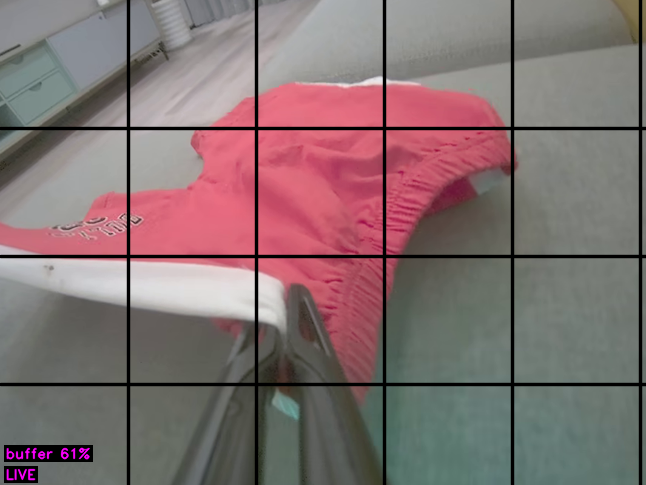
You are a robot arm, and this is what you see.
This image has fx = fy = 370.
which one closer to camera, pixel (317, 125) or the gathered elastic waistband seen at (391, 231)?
gathered elastic waistband seen at (391, 231)
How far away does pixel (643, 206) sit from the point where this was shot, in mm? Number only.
187
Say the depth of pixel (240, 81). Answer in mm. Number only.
1873
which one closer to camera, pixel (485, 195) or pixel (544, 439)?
pixel (544, 439)
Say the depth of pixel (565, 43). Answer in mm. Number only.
493
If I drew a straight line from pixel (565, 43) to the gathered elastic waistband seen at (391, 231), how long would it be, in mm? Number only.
493
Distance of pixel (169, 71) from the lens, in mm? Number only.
2562
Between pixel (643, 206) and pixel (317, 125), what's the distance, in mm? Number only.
178
